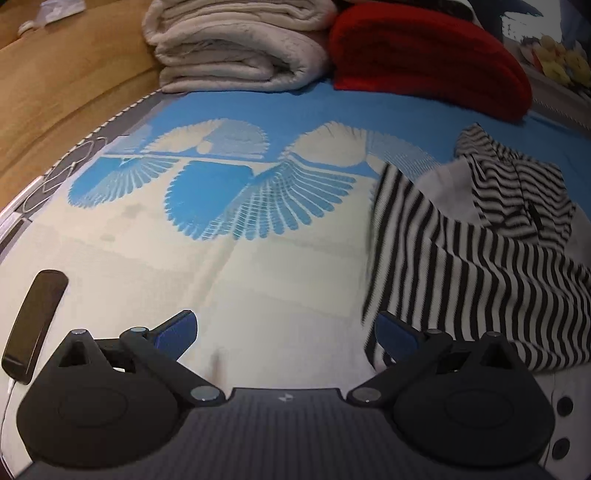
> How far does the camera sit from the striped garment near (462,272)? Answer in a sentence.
From where the picture was taken, the striped garment near (462,272) is about 215 millimetres away.
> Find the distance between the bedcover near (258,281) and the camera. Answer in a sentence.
The picture puts the bedcover near (258,281) at a depth of 263 millimetres.
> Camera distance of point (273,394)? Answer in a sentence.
Looking through the camera, point (273,394) is about 60 millimetres away.
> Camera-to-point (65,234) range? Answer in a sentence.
The distance from the camera to point (65,234) is 345 millimetres.
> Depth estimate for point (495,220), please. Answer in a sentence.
From the viewpoint of this photo, point (495,220) is 270 millimetres away.
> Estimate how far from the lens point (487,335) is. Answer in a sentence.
The scene depth at point (487,335) is 79 millimetres.
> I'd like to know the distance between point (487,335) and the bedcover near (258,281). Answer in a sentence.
In the real scene, point (487,335) and the bedcover near (258,281) are separated by 211 millimetres, point to point.
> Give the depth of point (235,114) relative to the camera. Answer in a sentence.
The camera is separated from point (235,114) by 567 millimetres.
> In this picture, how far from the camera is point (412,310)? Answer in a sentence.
Point (412,310) appears at a camera distance of 211 millimetres.
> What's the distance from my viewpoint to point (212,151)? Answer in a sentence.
Judging by eye, point (212,151) is 451 millimetres from the camera.
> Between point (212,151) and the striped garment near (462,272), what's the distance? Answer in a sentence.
The distance from point (212,151) to the striped garment near (462,272) is 421 millimetres.
